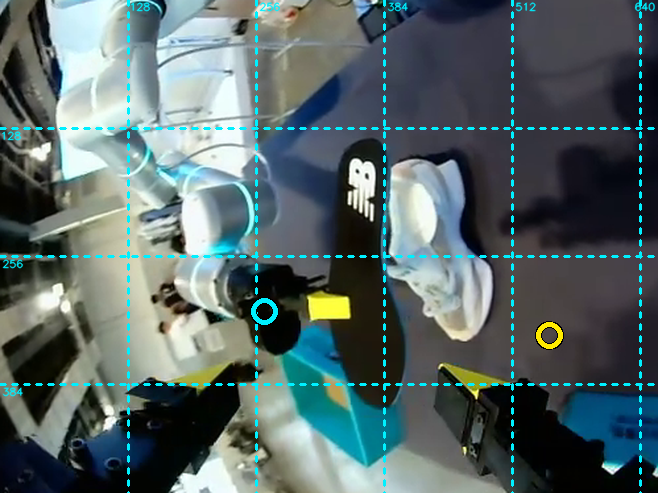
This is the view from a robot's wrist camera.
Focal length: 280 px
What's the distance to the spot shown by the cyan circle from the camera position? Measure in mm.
312
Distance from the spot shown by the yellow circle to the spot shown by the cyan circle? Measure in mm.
398
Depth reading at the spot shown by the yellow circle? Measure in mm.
296
